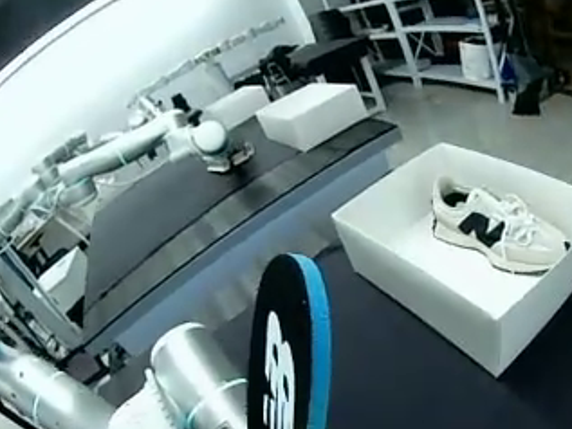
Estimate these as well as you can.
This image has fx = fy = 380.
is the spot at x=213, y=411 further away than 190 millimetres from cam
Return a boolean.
true
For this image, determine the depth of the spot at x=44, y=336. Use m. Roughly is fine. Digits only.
1.74
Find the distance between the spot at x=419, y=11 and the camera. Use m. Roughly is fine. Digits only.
3.63
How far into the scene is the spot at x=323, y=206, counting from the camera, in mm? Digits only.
1262
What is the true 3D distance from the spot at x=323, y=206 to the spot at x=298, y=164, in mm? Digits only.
186
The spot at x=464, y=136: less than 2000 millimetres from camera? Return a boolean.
false
